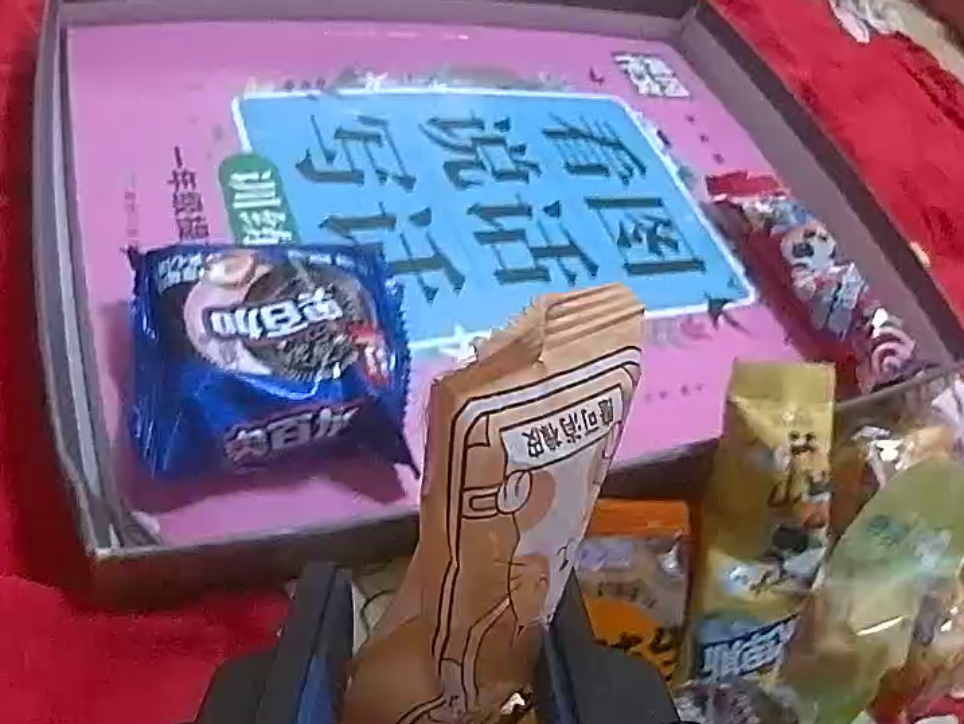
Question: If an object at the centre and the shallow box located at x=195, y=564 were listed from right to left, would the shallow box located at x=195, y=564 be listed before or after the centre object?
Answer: after

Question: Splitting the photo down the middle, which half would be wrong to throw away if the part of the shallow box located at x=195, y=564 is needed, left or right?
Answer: left

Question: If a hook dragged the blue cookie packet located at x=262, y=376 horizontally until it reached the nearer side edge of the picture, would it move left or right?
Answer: left

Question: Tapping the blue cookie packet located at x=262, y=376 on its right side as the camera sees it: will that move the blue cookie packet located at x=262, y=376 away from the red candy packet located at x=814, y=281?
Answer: yes

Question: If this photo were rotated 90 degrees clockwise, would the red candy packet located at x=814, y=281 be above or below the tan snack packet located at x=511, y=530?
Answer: below

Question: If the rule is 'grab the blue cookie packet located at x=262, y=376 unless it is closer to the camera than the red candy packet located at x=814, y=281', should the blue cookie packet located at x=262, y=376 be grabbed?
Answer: no

